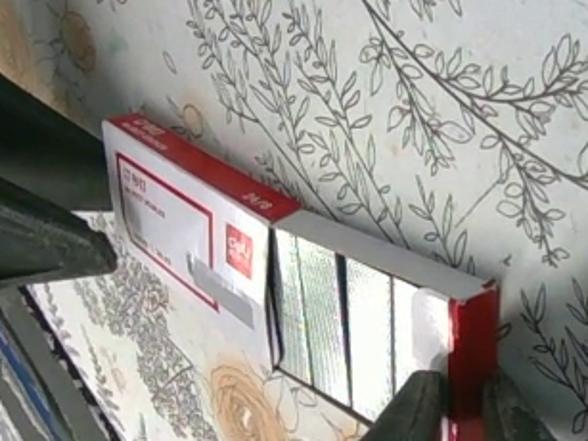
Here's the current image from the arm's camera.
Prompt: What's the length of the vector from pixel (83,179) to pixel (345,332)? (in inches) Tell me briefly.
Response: Measured point to point, pixel (83,179) and pixel (345,332) are 4.2 in apart.

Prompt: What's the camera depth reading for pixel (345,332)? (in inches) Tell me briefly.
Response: The z-distance from the camera to pixel (345,332) is 6.4 in.

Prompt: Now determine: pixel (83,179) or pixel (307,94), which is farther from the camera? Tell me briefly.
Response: Seen from the camera, of pixel (83,179) and pixel (307,94) the further one is pixel (83,179).

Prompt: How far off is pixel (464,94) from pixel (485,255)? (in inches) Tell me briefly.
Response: A string stretched from pixel (485,255) to pixel (464,94) would measure 1.1 in.

